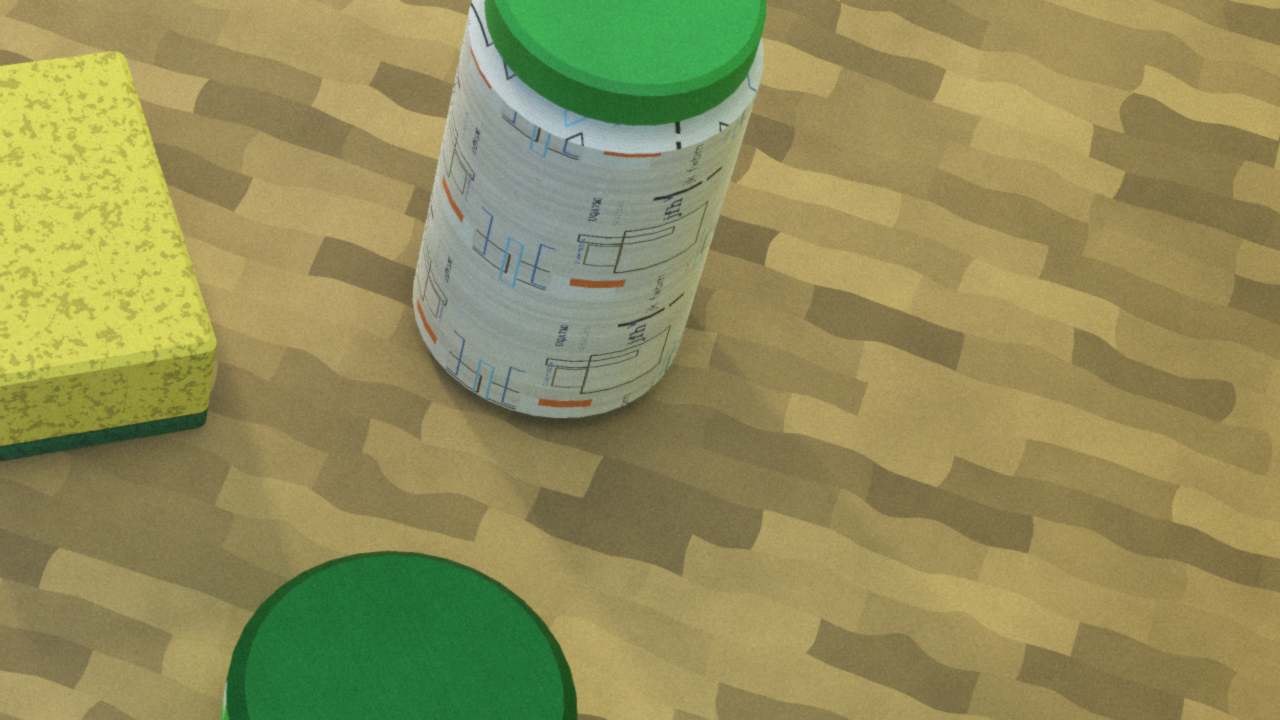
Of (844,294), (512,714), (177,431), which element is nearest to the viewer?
(512,714)

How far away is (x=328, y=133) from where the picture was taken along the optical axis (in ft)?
3.33

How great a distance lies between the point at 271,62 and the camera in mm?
1025

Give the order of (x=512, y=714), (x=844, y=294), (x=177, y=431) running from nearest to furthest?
(x=512, y=714), (x=177, y=431), (x=844, y=294)

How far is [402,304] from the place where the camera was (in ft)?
3.22

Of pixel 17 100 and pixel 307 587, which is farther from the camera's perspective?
pixel 17 100

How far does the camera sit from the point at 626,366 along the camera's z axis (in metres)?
0.95

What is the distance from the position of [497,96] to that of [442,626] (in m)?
0.13

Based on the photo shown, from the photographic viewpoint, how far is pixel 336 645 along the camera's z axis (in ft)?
2.87

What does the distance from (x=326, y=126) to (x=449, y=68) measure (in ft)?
0.14

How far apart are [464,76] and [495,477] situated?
117mm

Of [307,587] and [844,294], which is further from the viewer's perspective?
[844,294]

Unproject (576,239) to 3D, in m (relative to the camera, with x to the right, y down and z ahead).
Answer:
(-0.016, -0.030, 0.901)

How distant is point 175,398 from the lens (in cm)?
93.1

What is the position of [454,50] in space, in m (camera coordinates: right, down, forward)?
(-0.053, -0.089, 1.040)

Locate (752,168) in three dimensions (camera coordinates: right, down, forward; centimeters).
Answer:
(3.2, -5.5, 103.3)

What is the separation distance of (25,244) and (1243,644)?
33.6cm

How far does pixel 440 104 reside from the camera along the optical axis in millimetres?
1027

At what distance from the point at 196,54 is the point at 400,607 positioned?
0.698 feet

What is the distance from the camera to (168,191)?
3.108 feet

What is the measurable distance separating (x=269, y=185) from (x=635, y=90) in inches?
6.74

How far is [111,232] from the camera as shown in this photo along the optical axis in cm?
93.4
